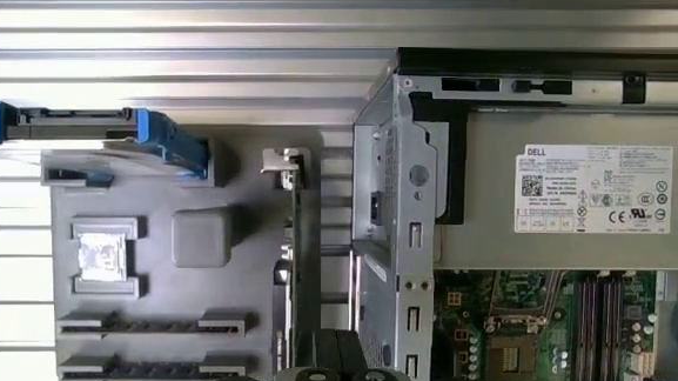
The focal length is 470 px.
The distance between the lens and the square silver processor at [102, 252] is 35.7 centimeters.
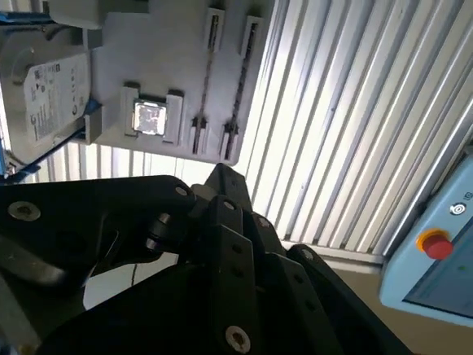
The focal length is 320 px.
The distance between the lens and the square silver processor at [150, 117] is 34.1 centimeters.
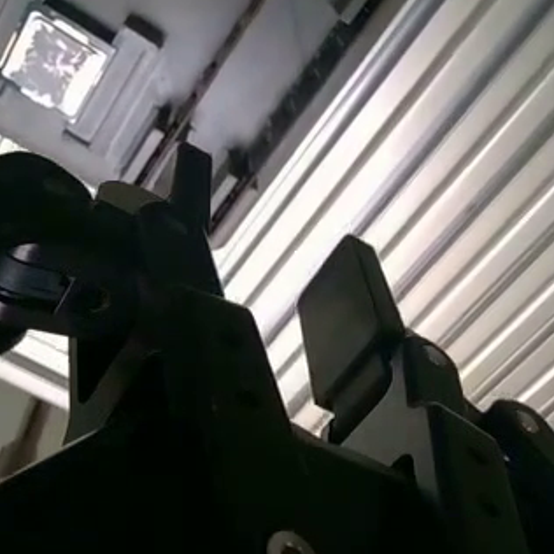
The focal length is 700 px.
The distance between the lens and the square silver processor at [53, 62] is 27.3 centimeters.
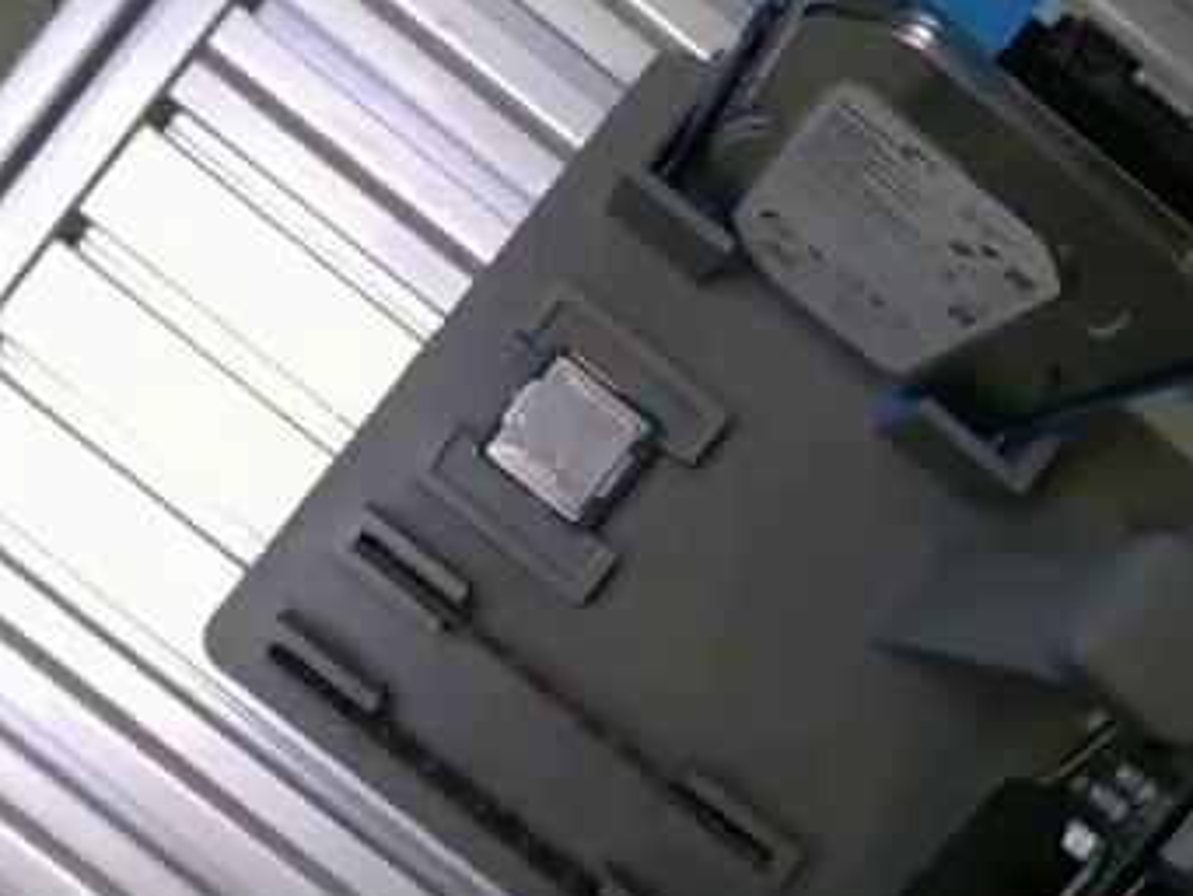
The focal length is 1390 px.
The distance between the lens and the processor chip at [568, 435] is 35.5 centimeters.
